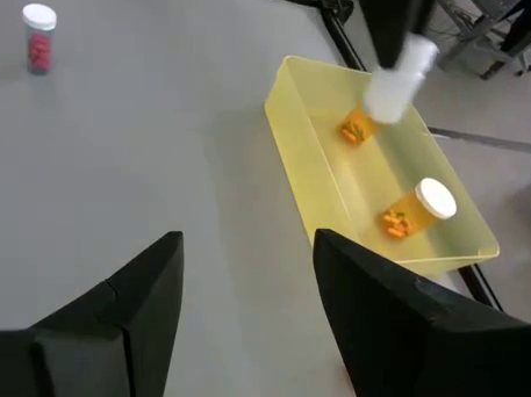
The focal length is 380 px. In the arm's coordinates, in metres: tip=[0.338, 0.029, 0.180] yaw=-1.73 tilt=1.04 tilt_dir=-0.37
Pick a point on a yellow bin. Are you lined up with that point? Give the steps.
Yellow bin: at (351, 180)
Spot straight below the gripper: (141, 372)
Gap right in the picture ~ 0.223 m
Gap up in the picture ~ 0.224 m
Picture right, in the arm's axes = (cos(yaw), sin(yaw)) = (cos(-1.73), sin(-1.73)) = (-0.159, -0.987)
Picture up, in the arm's axes = (-sin(yaw), cos(yaw)) = (0.987, -0.159)
Move = gap right * picture right + gap up * picture up = 0.223 * (-0.159, -0.987) + 0.224 * (0.987, -0.159) = (0.186, -0.256) m
New position = tip + move = (0.338, 0.029) + (0.186, -0.256) = (0.524, -0.227) m
Distance to move = sqrt(0.186**2 + (-0.256)**2) = 0.316 m
Lined up (within 0.02 m)? 0.316 >= 0.02, so no
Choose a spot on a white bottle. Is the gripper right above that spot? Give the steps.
White bottle: at (394, 85)
Spot straight below the gripper: (141, 372)
Gap right in the picture ~ 0.129 m
Gap up in the picture ~ 0.166 m
Picture right, in the arm's axes = (cos(yaw), sin(yaw)) = (cos(-1.73), sin(-1.73)) = (-0.159, -0.987)
Picture up, in the arm's axes = (-sin(yaw), cos(yaw)) = (0.987, -0.159)
Move = gap right * picture right + gap up * picture up = 0.129 * (-0.159, -0.987) + 0.166 * (0.987, -0.159) = (0.143, -0.154) m
New position = tip + move = (0.338, 0.029) + (0.143, -0.154) = (0.481, -0.125) m
Distance to move = sqrt(0.143**2 + (-0.154)**2) = 0.210 m
Lined up (within 0.02 m)? 0.210 >= 0.02, so no
